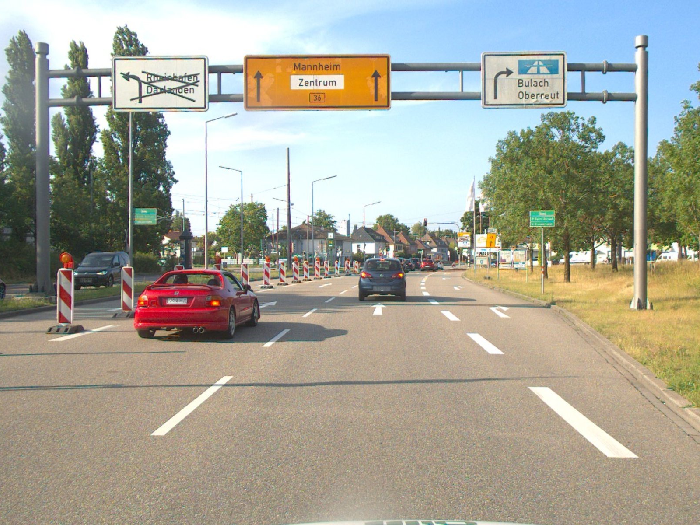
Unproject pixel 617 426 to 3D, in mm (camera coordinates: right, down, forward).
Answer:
(2468, 1441, 6405)

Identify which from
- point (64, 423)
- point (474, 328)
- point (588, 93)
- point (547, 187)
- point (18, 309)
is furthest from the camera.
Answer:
point (547, 187)

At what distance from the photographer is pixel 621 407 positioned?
7.33 meters

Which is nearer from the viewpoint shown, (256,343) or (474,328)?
(256,343)

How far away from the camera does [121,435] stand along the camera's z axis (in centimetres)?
609

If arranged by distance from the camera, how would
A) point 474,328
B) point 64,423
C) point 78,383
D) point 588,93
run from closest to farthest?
point 64,423, point 78,383, point 474,328, point 588,93

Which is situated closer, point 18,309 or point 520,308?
point 18,309

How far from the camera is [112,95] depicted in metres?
22.7

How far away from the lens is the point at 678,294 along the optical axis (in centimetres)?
2361

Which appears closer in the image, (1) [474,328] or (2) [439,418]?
(2) [439,418]

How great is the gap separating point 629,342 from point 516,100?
9.80 m

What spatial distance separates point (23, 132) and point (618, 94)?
73828 mm

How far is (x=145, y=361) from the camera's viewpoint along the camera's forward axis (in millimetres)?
10265

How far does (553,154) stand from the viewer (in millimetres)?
39132

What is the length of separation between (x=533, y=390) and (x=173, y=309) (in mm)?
6295

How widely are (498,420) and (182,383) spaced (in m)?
3.87

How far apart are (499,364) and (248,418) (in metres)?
4.70

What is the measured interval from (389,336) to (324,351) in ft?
8.18

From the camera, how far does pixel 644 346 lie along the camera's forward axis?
10837 mm

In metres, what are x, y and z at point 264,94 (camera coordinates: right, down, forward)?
(-2.44, -4.60, 20.42)

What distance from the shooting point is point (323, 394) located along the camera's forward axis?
793 centimetres

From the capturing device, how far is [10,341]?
12.9m

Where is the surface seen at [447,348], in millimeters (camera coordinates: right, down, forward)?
(1666, 1400, 12015)
